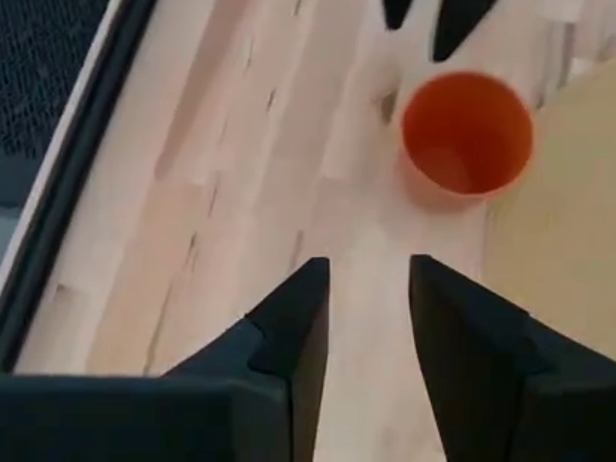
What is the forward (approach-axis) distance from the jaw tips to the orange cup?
~243 mm.

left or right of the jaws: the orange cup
Right.

